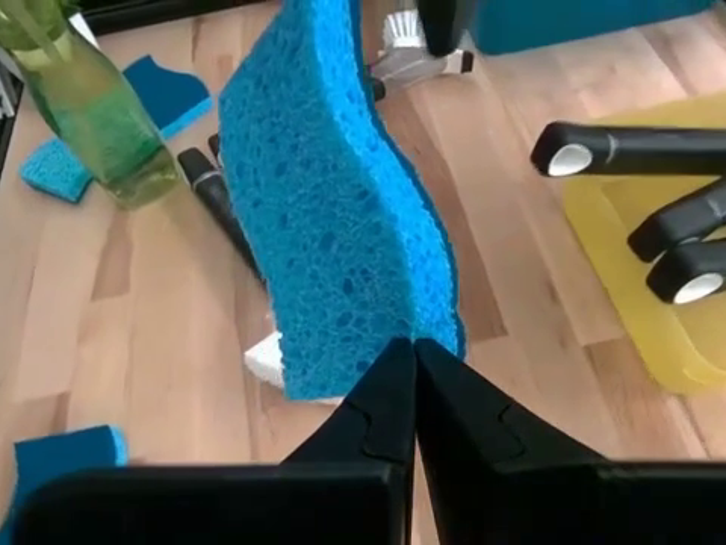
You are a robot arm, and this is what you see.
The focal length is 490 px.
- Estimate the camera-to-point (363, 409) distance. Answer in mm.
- ~71 mm.
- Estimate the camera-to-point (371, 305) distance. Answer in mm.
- ~115 mm.
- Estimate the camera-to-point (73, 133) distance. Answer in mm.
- ~359 mm.
